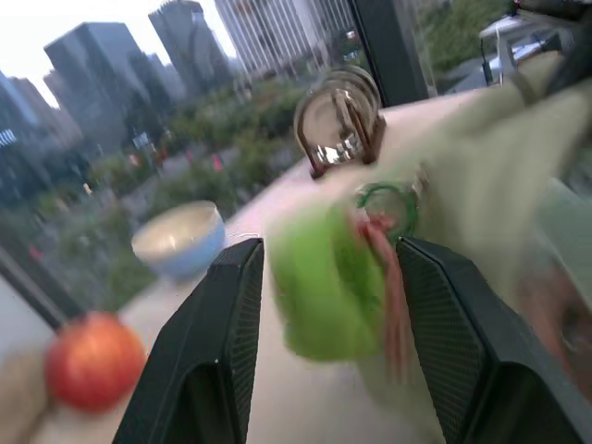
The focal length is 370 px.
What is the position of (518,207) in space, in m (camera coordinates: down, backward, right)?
(-0.005, -0.110, 0.068)

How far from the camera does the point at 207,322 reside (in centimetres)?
6.5

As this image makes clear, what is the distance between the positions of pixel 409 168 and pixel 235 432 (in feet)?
0.363

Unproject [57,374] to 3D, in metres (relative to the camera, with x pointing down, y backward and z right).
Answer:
(0.147, -0.346, -0.230)

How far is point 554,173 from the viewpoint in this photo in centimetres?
11.8

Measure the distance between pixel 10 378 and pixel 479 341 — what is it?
0.449 meters

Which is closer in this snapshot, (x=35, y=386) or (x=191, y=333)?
(x=191, y=333)

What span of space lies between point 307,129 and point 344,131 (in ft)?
0.218

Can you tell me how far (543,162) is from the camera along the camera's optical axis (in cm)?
11.8

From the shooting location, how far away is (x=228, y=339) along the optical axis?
0.203 feet

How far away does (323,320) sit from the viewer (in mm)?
104

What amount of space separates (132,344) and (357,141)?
47.2 cm

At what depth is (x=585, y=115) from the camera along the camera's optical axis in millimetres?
126

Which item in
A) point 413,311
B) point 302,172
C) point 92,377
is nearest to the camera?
point 413,311

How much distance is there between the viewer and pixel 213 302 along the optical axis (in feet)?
0.226

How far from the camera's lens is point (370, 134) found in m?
0.642

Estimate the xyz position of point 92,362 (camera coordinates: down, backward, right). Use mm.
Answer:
(130, -335, -190)

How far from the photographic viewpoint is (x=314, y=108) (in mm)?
641

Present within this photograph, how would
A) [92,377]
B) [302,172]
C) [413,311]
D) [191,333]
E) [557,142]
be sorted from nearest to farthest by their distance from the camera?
[191,333] → [413,311] → [557,142] → [92,377] → [302,172]

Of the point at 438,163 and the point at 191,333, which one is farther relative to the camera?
the point at 438,163

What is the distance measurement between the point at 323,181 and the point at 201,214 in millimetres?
209

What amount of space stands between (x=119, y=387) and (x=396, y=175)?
341 mm
